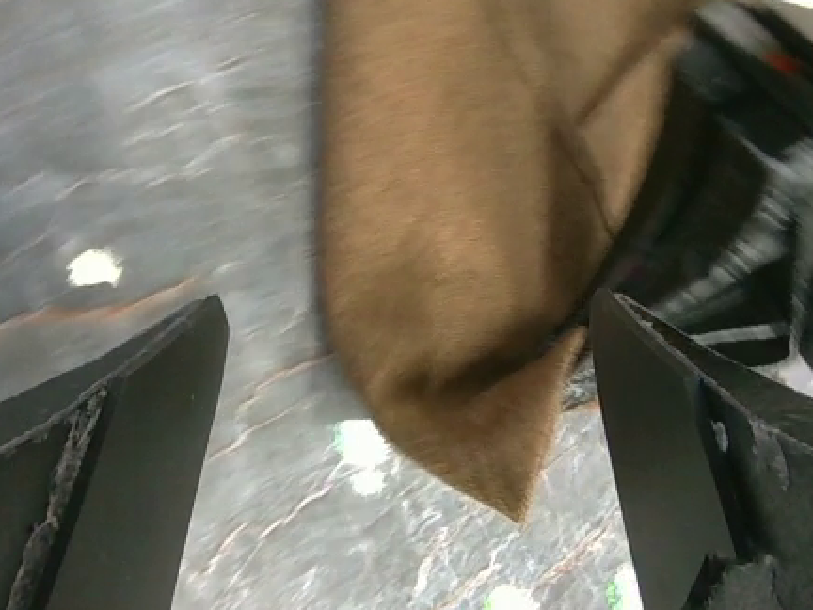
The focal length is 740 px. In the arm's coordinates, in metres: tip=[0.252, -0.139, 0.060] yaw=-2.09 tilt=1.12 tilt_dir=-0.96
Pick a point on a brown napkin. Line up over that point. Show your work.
Brown napkin: at (507, 4)
Spot straight below the gripper: (272, 308)
Offset right in the picture ≈ 0.079 m
Offset up in the picture ≈ 0.096 m
Picture right, in the arm's axes = (cos(yaw), sin(yaw)) = (cos(-2.09), sin(-2.09)) = (-0.496, -0.868)
Picture up, in the arm's axes = (-sin(yaw), cos(yaw)) = (0.868, -0.496)
Move = offset right × picture right + offset up × picture up = 0.079 × (-0.496, -0.868) + 0.096 × (0.868, -0.496) = (0.044, -0.116) m
New position = tip + move = (0.252, -0.139) + (0.044, -0.116) = (0.296, -0.255) m
Length of the move = √(0.044² + (-0.116)²) = 0.124 m
Already lined up (within 0.02 m)? 0.124 ≥ 0.02, so no
